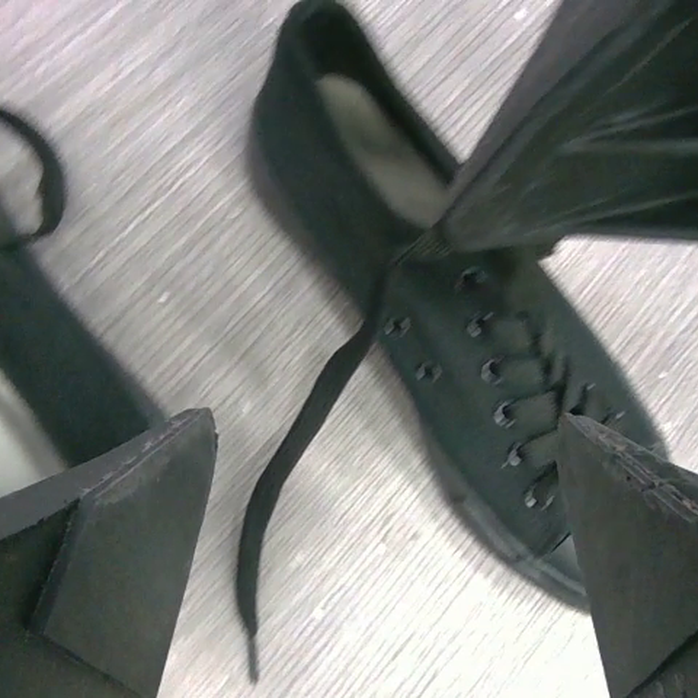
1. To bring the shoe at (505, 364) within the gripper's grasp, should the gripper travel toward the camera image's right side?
yes
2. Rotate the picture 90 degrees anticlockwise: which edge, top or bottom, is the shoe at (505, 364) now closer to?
top
